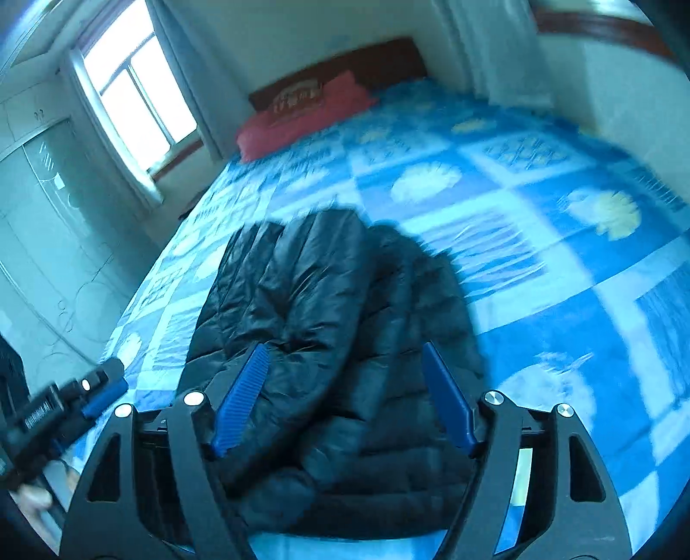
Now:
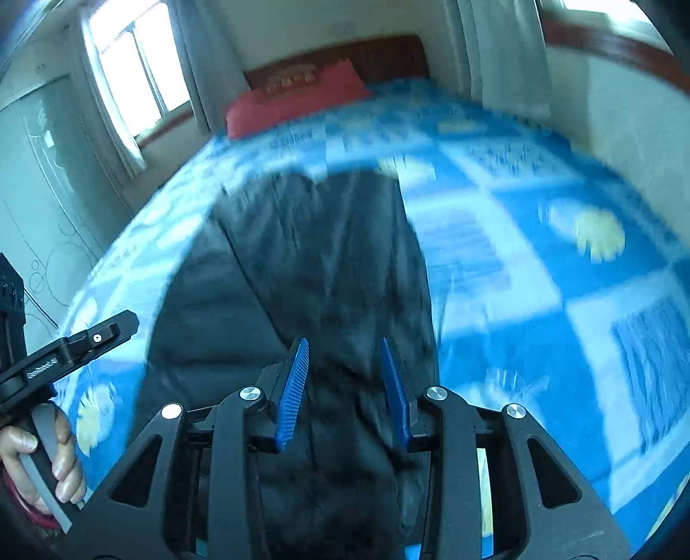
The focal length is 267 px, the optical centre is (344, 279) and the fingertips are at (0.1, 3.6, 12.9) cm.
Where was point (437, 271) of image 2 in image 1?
[480, 268]
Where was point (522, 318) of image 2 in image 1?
[560, 302]
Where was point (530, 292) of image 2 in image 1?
[563, 277]
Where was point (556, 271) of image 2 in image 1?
[582, 254]
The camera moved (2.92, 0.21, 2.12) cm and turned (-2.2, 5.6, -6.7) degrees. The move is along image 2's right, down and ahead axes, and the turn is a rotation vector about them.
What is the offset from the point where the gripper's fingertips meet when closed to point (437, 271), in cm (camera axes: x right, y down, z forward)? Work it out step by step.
Same point in image 1: (480, 268)
Lens distortion: too large to triangulate
Depth by eye ≈ 26.4 cm
Right of the camera ≈ 9.6 cm
Down from the camera ≈ -0.8 cm
Offset = (right, down, depth) - fingertips = (9.6, -0.8, 26.4) - (0.1, 3.6, 12.9) = (9.5, -4.4, 13.5) cm
Between the fingers? no
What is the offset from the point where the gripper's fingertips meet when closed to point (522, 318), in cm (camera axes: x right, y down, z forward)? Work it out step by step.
Same point in image 1: (560, 302)
Lens distortion: too large to triangulate
Depth by eye ≈ 20.3 cm
Right of the camera ≈ 16.4 cm
Down from the camera ≈ 3.6 cm
Offset = (right, down, depth) - fingertips = (16.4, 3.6, 20.3) - (0.1, 3.6, 12.9) = (16.3, 0.0, 7.4) cm
Between the fingers? no
